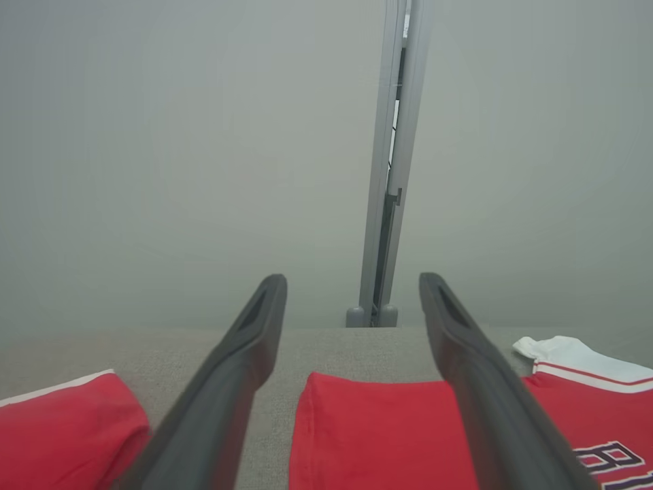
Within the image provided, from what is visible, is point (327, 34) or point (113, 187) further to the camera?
point (113, 187)

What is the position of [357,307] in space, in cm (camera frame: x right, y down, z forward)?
(6.6, 13.5, 70.8)

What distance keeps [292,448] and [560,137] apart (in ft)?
2.219

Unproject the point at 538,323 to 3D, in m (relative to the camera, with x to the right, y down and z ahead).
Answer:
(0.499, 0.185, 0.730)

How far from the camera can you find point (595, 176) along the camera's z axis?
1.996 ft

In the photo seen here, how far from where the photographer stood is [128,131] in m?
0.578

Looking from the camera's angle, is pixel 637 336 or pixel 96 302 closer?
pixel 637 336

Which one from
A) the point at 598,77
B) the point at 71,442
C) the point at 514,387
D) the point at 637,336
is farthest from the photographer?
the point at 598,77

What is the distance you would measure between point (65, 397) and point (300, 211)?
17.31 inches

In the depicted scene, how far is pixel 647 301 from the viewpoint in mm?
706

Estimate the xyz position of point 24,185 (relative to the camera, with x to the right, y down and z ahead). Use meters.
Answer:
(-0.523, -0.103, 0.605)

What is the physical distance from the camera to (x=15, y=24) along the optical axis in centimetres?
51.8

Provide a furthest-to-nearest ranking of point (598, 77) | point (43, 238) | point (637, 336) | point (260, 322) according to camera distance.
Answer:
point (43, 238) > point (598, 77) > point (637, 336) > point (260, 322)

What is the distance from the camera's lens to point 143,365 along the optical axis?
349mm

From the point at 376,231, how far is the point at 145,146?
16.85 inches

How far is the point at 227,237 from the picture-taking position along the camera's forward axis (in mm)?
647

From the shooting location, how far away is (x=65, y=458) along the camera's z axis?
19.5 cm

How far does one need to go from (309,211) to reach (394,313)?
0.294 m

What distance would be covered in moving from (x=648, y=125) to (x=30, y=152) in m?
1.116

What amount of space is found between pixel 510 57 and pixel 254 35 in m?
0.424

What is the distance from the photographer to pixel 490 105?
0.573m

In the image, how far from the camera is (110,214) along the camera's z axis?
62.8 cm
